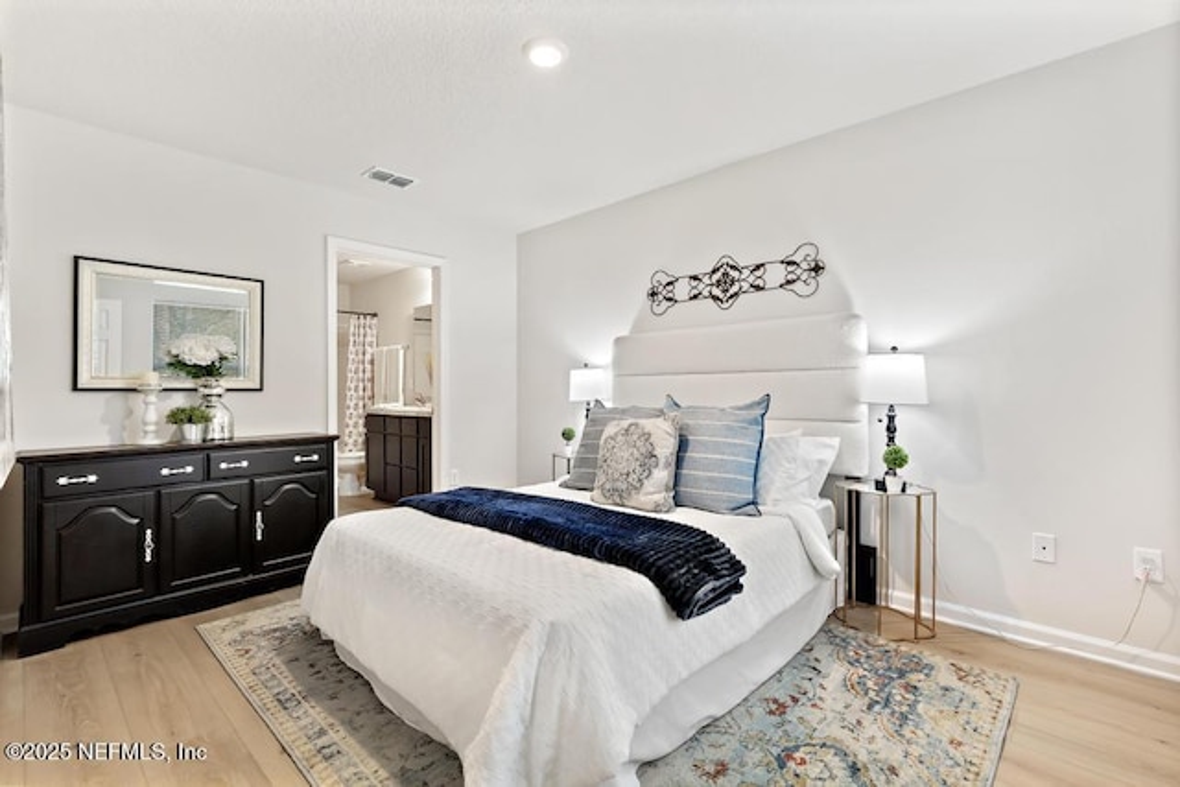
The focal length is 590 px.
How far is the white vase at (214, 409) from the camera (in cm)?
328.9
